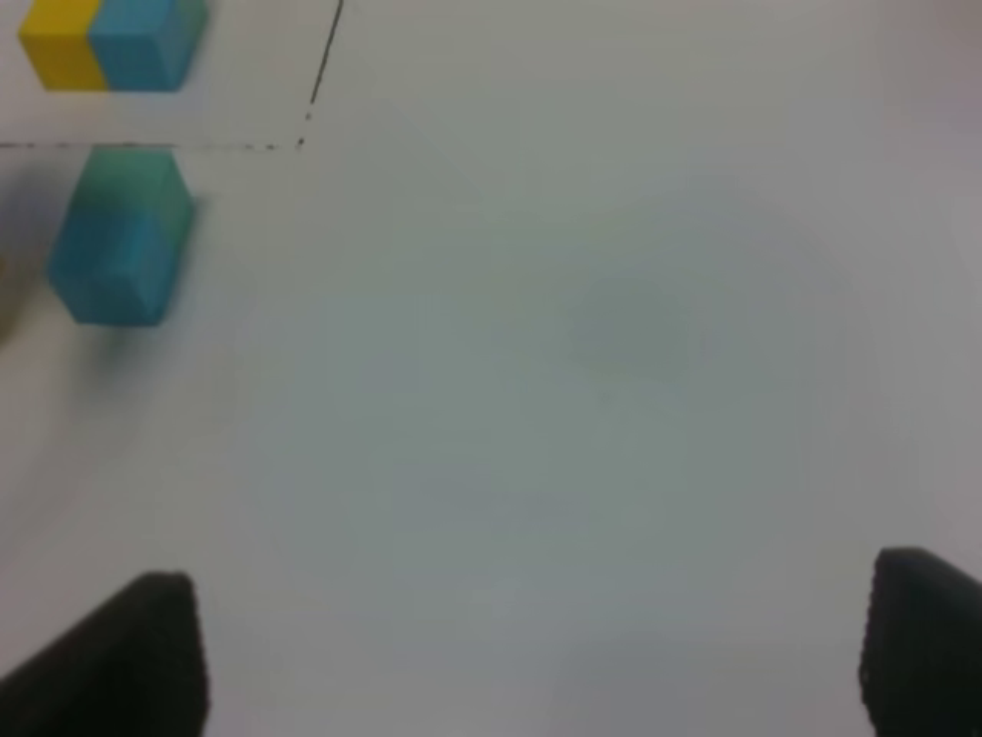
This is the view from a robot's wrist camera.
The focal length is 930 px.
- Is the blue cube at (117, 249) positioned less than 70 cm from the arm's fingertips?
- yes
